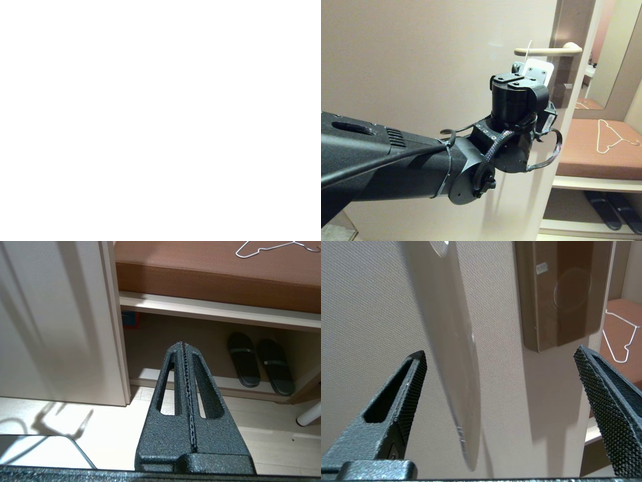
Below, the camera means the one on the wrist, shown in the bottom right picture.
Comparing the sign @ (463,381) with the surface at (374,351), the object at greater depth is the sign @ (463,381).
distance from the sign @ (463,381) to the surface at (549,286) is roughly twelve centimetres
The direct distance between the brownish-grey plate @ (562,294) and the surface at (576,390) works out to sixteen centimetres.
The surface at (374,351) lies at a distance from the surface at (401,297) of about five centimetres.
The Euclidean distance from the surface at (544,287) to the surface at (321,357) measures eighteen centimetres.
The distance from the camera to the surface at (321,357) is seventeen centimetres.
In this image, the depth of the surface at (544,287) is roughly seventeen centimetres.
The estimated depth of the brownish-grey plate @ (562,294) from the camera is seventeen centimetres.
